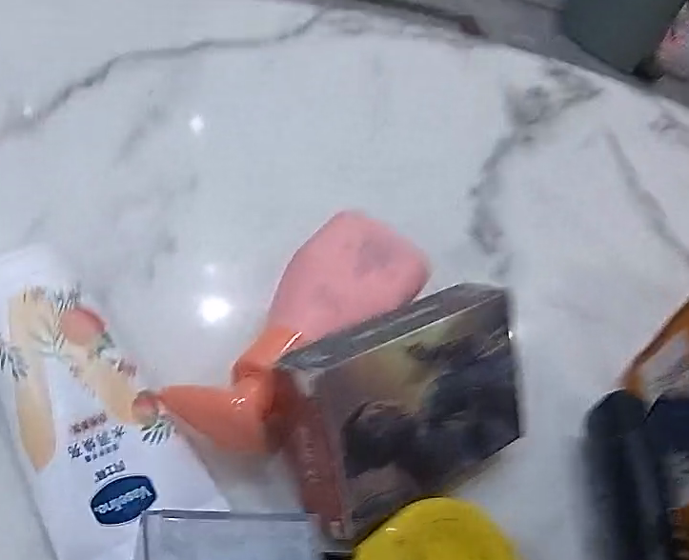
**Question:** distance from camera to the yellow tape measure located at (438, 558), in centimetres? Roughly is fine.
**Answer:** 21 centimetres

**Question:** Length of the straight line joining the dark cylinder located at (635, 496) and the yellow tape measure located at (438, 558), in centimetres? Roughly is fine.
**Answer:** 8 centimetres

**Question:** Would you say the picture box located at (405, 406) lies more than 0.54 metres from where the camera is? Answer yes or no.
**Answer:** no

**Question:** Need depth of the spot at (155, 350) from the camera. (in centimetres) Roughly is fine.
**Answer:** 25 centimetres

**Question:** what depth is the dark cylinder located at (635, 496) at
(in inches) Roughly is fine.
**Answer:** 9 inches

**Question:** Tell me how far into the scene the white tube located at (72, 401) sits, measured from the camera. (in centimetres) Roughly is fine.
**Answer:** 21 centimetres

